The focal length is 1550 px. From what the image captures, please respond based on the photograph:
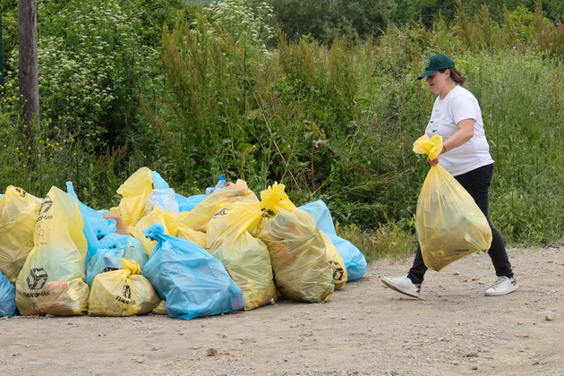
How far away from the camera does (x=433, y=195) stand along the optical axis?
961 cm

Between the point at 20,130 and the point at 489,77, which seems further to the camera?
the point at 489,77

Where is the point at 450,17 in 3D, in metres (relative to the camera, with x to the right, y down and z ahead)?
(5.71, -5.77, 52.31)

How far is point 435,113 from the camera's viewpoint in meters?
10.1

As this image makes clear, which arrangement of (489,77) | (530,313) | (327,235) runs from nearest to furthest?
(530,313)
(327,235)
(489,77)

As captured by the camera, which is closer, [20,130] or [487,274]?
[487,274]

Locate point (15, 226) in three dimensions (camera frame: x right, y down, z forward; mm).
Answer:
(-1720, 246, 9984)

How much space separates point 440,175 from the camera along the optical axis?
964 centimetres

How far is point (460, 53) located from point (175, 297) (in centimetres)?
1265

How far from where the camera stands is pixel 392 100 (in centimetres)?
1617

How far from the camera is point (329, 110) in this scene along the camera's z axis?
15.7 m

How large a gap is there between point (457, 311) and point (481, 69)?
8669 mm

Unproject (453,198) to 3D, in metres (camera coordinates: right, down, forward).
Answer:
(1.05, 0.06, 9.49)

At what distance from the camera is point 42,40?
18016mm

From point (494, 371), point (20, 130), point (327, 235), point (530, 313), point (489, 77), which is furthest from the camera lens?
point (489, 77)

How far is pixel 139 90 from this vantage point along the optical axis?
56.1 feet

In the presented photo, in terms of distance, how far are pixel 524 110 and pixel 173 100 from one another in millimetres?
4034

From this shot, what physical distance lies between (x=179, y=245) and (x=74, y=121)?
23.7ft

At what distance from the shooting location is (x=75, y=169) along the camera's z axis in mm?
15437

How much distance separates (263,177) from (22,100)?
255 cm

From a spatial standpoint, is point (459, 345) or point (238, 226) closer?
point (459, 345)

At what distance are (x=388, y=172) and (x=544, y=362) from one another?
8261mm

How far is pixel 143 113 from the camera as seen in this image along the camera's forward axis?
53.8 feet
